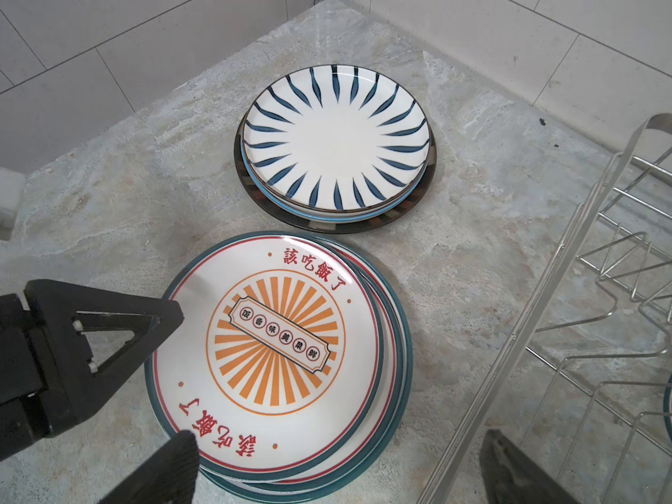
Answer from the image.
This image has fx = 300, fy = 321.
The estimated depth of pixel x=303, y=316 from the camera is 25.6 cm.
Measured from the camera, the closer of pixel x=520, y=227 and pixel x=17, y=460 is pixel x=17, y=460.
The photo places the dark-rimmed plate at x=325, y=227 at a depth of 29.7 cm.
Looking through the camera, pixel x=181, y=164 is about 36.1 cm away.
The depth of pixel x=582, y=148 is 39.6 cm.
